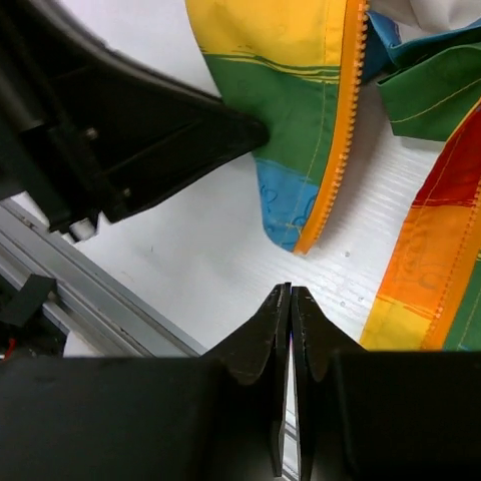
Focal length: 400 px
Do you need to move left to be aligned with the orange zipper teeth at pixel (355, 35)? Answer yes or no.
No.
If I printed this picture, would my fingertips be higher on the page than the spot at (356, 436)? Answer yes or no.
Yes.
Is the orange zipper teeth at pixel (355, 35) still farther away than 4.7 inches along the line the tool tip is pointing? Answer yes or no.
No.
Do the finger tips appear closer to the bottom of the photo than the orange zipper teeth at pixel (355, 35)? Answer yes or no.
Yes.
